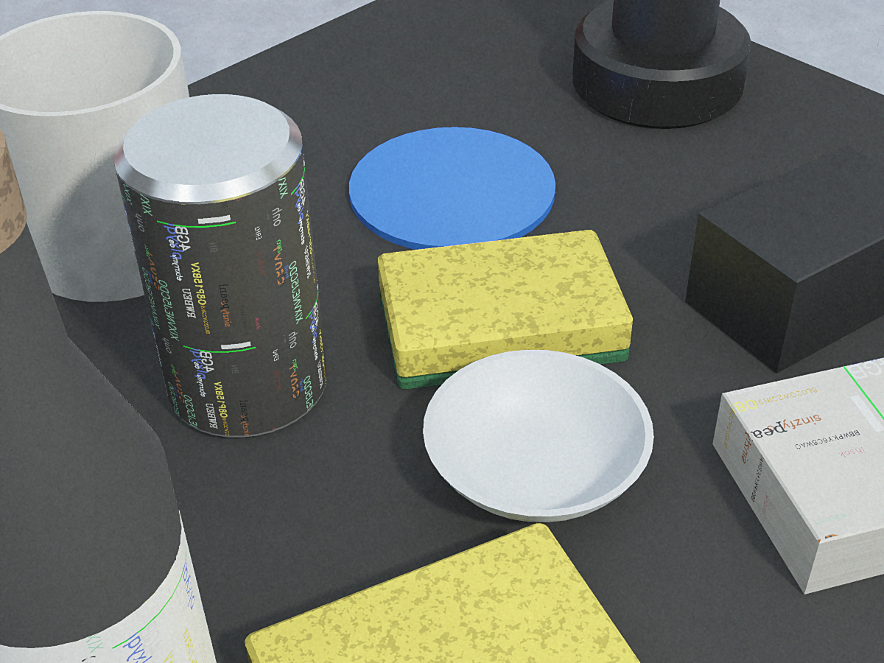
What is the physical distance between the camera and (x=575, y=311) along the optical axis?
512 millimetres

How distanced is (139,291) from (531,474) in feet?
0.673

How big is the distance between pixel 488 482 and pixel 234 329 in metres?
0.111

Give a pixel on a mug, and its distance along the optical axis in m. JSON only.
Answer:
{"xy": [84, 139], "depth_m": 0.503}

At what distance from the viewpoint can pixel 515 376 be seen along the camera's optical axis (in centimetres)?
49.5

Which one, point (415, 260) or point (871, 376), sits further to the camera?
point (415, 260)

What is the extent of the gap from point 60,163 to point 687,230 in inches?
11.28

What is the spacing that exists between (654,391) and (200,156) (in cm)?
20.8

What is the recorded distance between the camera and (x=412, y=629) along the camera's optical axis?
396 millimetres

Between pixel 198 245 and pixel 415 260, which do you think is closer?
pixel 198 245

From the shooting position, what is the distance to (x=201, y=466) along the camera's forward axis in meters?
0.483

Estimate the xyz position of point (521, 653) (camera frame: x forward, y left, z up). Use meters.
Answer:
(0.388, -0.025, -0.101)

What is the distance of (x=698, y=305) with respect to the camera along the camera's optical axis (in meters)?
0.543

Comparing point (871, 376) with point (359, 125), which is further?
point (359, 125)

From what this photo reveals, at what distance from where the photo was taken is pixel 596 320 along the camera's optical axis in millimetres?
507

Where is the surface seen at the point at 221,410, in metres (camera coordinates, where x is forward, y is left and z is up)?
(0.479, 0.085, -0.031)

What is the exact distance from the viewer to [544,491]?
466 mm

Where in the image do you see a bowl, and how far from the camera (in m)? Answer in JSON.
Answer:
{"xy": [538, 435], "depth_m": 0.487}

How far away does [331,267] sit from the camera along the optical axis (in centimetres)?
57.4
